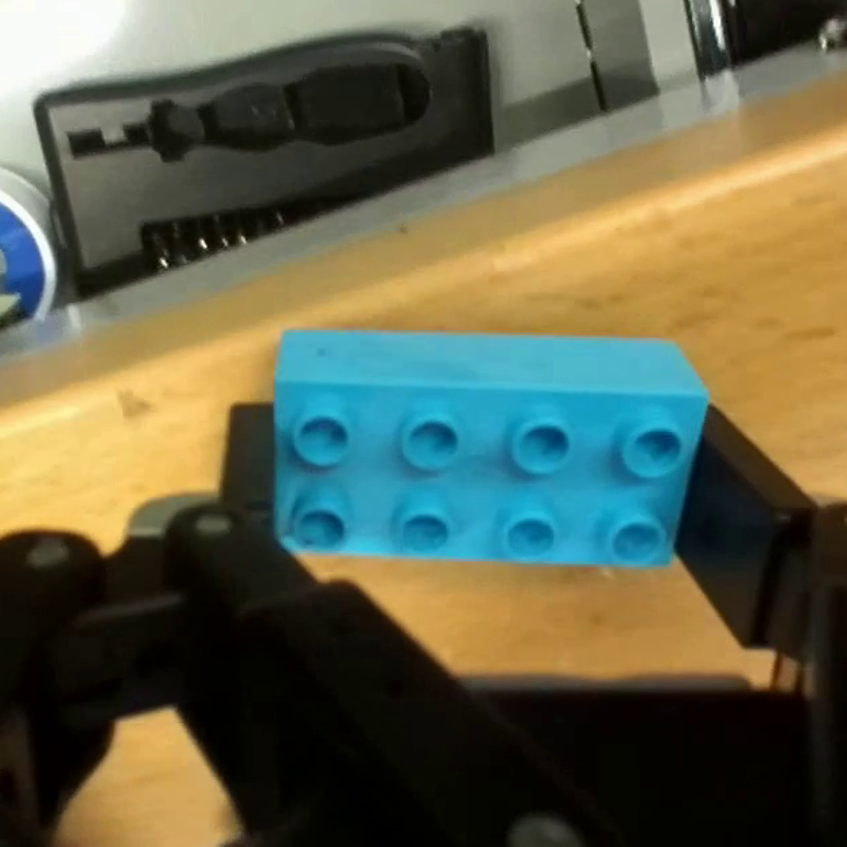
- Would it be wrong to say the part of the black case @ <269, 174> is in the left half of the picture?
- no
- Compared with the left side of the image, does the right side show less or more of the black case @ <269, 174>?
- less
